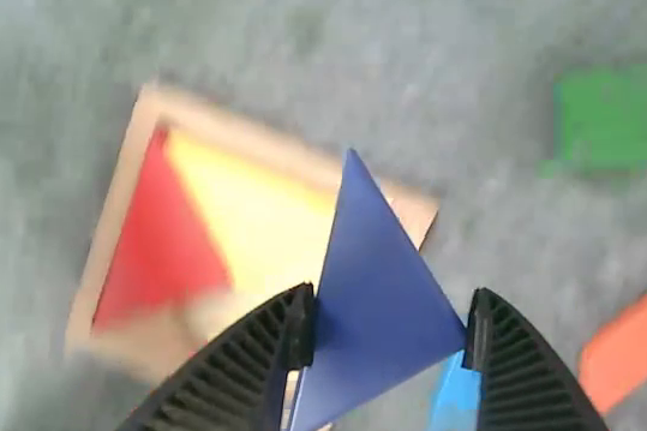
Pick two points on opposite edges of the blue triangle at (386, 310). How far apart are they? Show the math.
Real size ≈ 3.4 cm
Opposite edges: (317, 295), (463, 327)
Apparent size = sqrt((463 - 317)^2 + (327 - 295)^2) = 149 px
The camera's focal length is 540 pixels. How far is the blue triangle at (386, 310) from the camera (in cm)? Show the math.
Depth = focal length * real size / apparent size = 540 * 3.4 / 149 = 12.3 cm
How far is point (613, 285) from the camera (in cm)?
22.4
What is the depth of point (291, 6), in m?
0.202
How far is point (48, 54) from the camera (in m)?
0.211
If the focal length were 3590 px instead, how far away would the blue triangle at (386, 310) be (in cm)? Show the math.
Depth = focal length * real size / apparent size = 3590 * 3.4 / 149 = 81.9 cm
